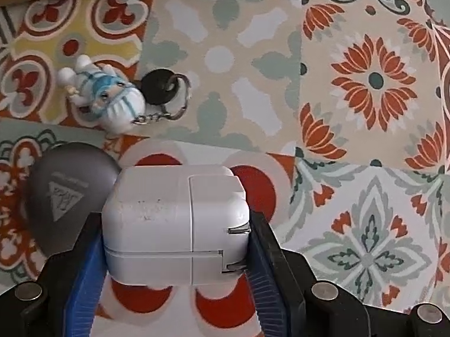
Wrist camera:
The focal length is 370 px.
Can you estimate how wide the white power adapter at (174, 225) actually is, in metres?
0.041 metres
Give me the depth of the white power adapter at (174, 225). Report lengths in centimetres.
9.7 centimetres
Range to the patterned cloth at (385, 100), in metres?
0.181 metres
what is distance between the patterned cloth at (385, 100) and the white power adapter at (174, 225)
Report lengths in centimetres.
15.2 centimetres
